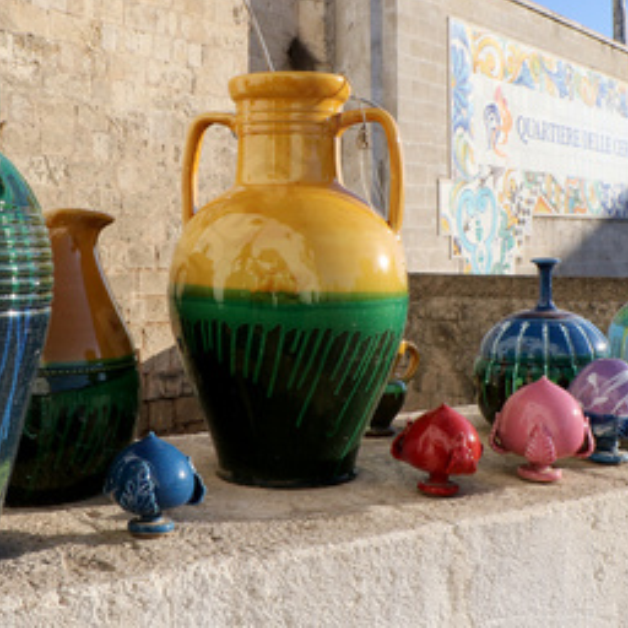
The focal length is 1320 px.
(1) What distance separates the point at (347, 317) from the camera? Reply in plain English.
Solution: About 5.5 feet from the camera.
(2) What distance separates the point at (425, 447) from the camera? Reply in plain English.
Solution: About 5.7 feet from the camera.
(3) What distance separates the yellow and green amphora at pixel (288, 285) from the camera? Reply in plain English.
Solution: About 5.5 feet from the camera.
